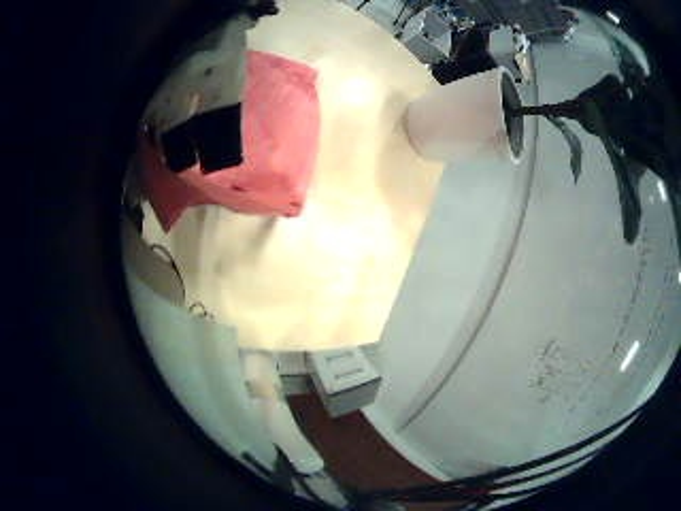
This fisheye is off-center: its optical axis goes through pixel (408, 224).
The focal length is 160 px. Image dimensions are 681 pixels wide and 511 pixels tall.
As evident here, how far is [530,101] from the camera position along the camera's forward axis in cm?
66.3

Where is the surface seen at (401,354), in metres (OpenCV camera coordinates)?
(-0.046, 0.837, 0.854)

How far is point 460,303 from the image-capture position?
727mm

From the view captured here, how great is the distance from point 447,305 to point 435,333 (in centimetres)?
18.1

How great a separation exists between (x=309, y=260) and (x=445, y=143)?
0.332 metres

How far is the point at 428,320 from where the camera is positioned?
0.810 m

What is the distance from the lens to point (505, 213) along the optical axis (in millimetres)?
693

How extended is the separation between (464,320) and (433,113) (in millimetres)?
832

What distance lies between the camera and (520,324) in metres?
0.515

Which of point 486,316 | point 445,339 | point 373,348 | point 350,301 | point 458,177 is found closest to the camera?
point 350,301

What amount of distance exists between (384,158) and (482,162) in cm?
73.7

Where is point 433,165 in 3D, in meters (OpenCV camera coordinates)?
(0.066, -0.160, 0.407)

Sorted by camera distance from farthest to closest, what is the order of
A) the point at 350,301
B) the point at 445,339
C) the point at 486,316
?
the point at 445,339 > the point at 486,316 > the point at 350,301

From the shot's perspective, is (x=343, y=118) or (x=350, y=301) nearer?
(x=343, y=118)

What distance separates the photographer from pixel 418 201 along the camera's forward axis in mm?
401

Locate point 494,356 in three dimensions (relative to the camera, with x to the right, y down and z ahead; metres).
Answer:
(0.391, 0.595, 0.531)

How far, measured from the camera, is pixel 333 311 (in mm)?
310

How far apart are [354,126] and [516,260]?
74.9cm

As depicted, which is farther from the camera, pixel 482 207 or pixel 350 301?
pixel 482 207

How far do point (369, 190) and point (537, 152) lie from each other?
84.7 cm

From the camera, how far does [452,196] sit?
0.915m

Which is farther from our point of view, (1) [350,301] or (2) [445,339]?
(2) [445,339]

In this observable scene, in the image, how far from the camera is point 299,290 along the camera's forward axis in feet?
0.829
